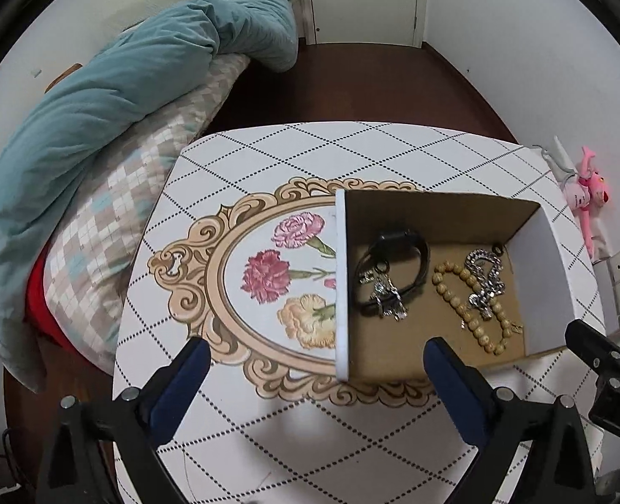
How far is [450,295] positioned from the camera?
189 millimetres

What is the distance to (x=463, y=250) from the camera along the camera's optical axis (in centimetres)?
21.0

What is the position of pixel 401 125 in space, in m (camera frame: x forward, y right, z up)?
(0.301, 0.120, 0.170)

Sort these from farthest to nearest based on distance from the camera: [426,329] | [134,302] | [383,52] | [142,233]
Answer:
[383,52]
[142,233]
[134,302]
[426,329]

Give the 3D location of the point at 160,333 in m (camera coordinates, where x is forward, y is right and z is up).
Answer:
(0.204, -0.140, -0.074)

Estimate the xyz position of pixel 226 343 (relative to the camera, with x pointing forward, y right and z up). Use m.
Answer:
(0.196, -0.069, -0.074)

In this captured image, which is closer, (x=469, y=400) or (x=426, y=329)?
(x=469, y=400)

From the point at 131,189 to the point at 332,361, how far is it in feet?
1.061

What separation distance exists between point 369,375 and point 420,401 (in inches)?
1.85

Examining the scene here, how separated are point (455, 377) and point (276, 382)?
0.463 ft

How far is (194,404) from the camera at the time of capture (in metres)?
0.173

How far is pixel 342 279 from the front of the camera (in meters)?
0.137

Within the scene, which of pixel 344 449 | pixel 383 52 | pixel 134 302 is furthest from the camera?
pixel 383 52

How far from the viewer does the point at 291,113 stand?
3.517 ft

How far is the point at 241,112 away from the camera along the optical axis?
1118 mm

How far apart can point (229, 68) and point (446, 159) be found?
0.566 m

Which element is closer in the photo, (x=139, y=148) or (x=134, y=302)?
(x=134, y=302)

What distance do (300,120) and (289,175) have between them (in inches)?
35.74

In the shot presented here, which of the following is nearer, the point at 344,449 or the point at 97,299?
the point at 344,449

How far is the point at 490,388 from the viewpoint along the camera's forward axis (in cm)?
6.2

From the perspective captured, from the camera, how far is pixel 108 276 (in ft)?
0.789

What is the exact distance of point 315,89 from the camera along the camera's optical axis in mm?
1169

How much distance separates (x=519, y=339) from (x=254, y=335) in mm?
235
